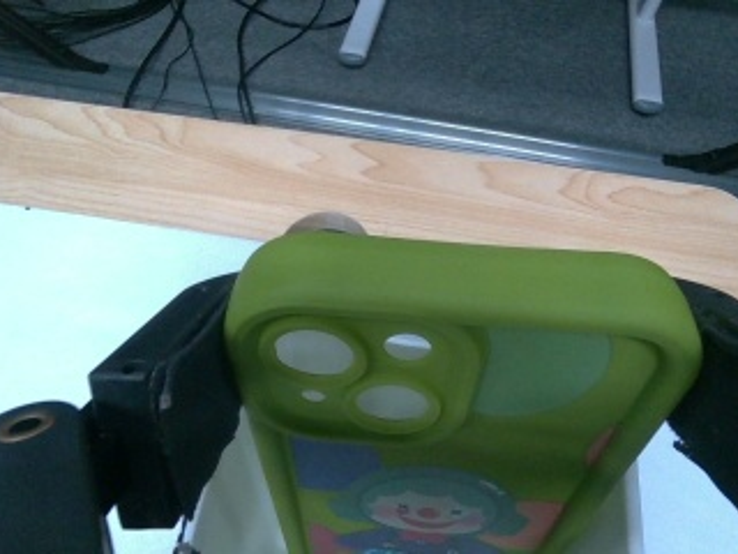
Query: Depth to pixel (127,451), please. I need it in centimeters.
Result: 7cm
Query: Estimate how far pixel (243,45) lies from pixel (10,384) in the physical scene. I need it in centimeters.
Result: 131cm
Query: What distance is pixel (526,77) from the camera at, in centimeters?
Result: 128cm
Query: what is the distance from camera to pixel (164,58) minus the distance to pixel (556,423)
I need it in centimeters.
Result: 122cm
